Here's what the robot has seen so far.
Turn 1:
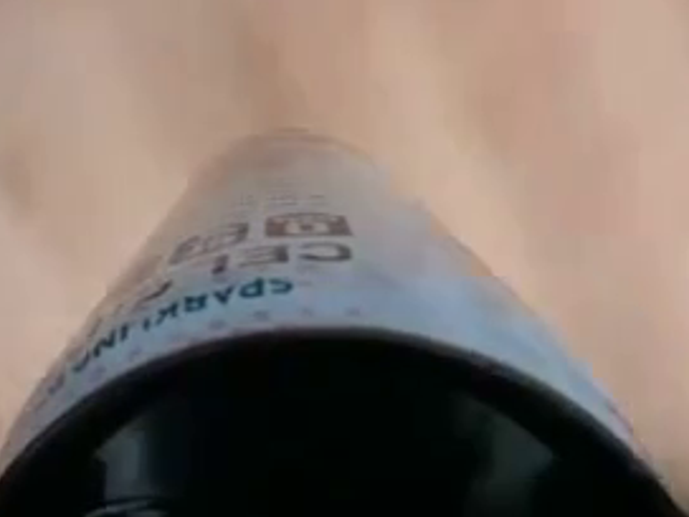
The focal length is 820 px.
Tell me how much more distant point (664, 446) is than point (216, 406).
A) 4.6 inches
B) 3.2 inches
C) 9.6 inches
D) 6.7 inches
C) 9.6 inches
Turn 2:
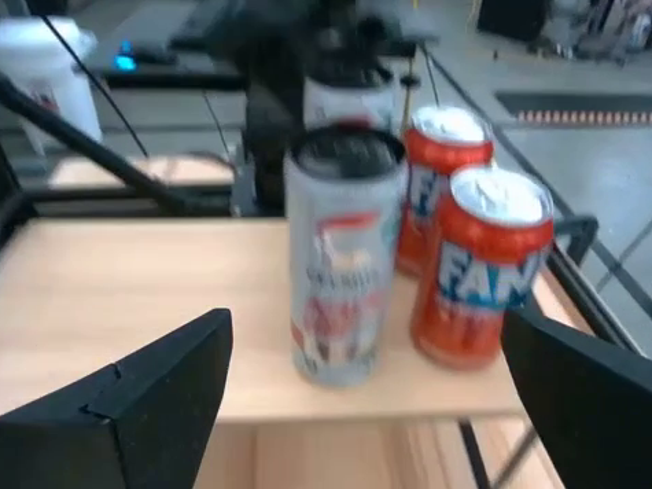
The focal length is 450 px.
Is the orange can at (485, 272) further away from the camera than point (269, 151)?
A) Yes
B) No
B) No
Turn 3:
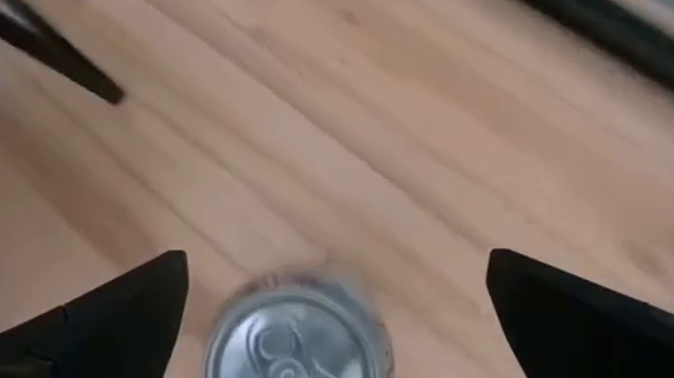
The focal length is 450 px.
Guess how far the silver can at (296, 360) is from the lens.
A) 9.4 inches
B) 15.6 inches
A) 9.4 inches
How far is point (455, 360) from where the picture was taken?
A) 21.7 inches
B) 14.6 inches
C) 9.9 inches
C) 9.9 inches
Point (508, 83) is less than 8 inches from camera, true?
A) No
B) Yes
A) No
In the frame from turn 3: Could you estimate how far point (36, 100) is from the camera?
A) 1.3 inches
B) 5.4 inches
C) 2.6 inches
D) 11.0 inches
D) 11.0 inches
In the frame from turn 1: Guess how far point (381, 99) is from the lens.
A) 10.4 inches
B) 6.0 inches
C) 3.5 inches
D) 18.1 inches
A) 10.4 inches
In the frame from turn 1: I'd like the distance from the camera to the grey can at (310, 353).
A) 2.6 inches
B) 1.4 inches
A) 2.6 inches
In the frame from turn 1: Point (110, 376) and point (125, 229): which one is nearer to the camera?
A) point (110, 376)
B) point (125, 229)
A) point (110, 376)
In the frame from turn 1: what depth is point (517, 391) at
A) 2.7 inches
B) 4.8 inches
A) 2.7 inches
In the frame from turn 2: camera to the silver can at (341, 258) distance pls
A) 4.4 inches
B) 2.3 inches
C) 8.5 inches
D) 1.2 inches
C) 8.5 inches
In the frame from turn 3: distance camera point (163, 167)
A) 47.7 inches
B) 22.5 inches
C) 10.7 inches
C) 10.7 inches
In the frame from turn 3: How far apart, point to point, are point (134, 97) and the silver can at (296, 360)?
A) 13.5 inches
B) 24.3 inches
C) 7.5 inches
C) 7.5 inches
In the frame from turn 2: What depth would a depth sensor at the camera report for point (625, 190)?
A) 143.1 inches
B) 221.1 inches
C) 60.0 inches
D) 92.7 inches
D) 92.7 inches
